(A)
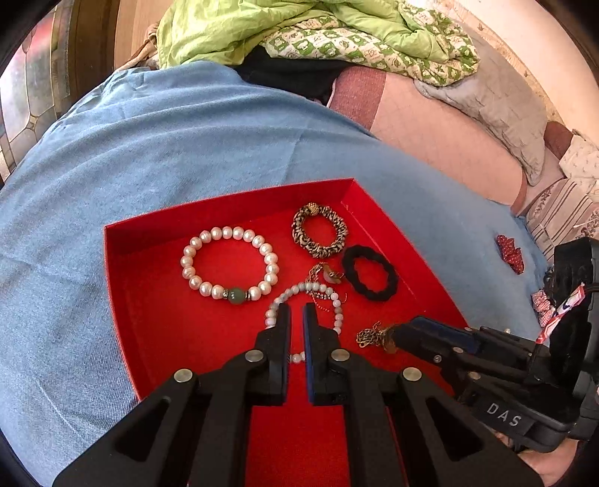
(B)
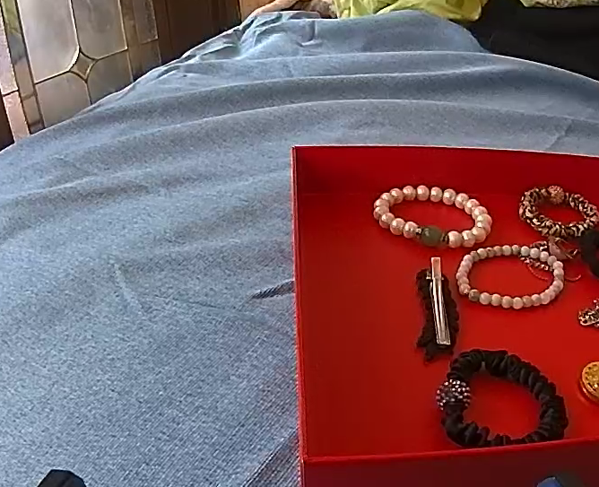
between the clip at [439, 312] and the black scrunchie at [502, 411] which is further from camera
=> clip
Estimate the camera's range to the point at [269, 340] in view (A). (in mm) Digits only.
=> 90
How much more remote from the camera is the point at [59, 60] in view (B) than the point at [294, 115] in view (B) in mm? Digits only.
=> 434
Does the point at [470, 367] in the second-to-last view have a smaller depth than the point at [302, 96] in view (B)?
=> Yep.
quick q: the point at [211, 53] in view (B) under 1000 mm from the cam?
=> Yep.
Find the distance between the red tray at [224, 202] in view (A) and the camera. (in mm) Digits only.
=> 165
